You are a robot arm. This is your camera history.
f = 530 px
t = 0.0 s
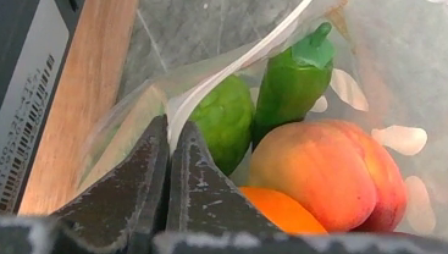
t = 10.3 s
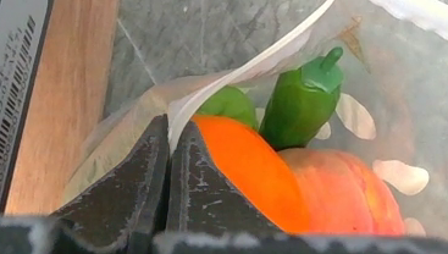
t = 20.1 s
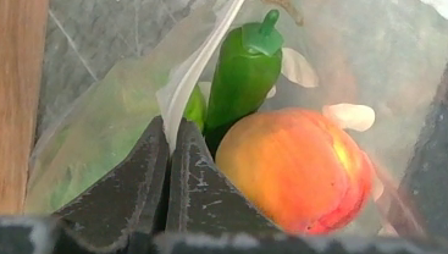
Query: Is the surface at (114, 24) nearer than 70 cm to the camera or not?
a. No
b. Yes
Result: b
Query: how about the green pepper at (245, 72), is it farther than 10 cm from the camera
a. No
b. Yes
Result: b
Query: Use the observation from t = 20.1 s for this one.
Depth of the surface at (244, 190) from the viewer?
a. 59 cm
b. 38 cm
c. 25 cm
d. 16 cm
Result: c
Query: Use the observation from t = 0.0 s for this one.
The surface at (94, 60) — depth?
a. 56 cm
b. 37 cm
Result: b
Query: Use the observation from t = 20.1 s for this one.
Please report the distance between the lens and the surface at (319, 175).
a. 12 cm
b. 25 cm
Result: b
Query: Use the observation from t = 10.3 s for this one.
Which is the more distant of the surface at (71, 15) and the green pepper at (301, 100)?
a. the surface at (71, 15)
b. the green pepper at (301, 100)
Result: a
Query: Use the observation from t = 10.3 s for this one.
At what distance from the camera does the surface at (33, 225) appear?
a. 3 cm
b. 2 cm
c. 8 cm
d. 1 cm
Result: a
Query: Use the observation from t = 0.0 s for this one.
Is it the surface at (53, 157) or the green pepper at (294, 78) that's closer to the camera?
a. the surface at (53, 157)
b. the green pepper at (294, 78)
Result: b
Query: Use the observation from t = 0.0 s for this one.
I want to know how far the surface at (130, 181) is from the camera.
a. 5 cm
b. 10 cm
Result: b
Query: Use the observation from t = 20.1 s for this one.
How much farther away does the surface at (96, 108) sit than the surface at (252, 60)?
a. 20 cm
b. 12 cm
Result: b
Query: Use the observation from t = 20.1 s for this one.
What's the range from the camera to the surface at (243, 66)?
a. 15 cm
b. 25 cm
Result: b
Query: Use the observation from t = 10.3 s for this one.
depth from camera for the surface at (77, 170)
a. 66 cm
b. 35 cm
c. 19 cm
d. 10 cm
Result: b
